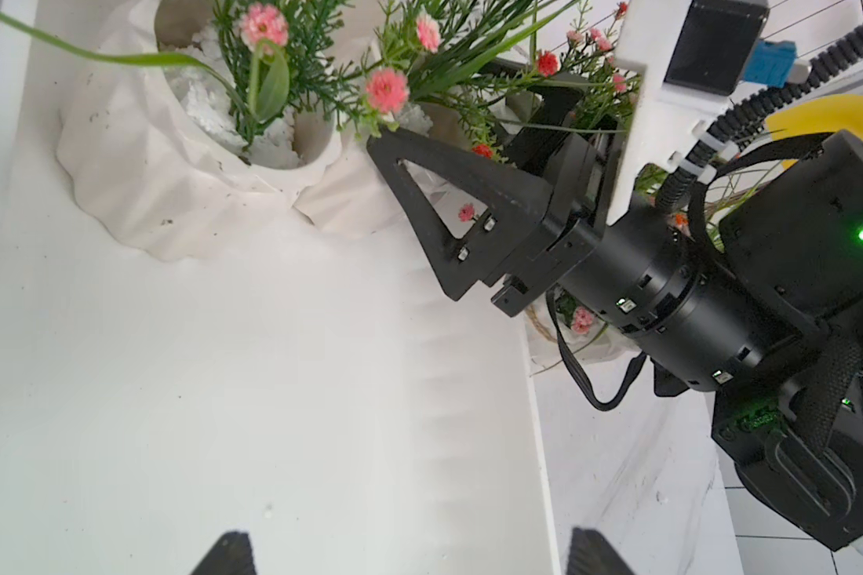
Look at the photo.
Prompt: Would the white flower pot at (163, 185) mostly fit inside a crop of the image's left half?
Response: yes

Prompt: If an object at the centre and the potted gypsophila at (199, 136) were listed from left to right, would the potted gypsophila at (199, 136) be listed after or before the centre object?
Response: before

